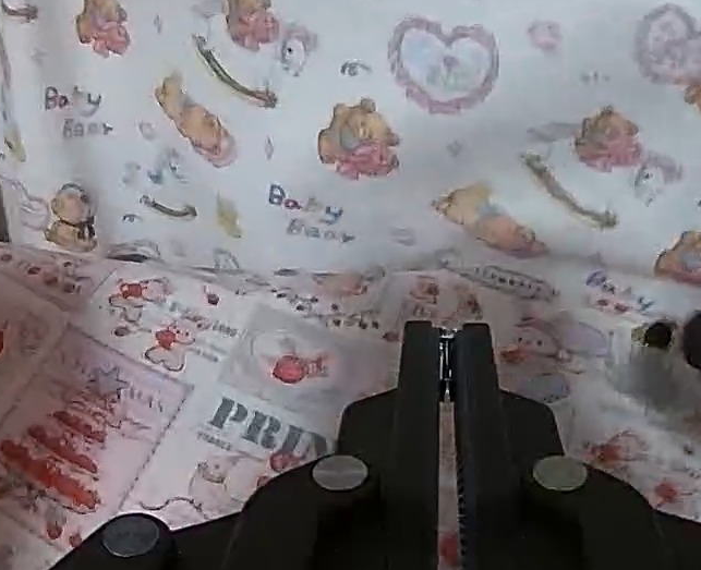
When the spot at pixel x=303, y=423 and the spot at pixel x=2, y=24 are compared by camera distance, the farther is the spot at pixel x=2, y=24.
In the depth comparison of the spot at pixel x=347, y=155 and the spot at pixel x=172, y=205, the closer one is the spot at pixel x=347, y=155.
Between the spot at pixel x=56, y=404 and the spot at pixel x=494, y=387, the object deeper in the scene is the spot at pixel x=56, y=404.
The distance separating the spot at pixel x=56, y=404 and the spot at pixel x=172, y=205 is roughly 124 millimetres.
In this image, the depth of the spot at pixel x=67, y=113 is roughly 284 millimetres.
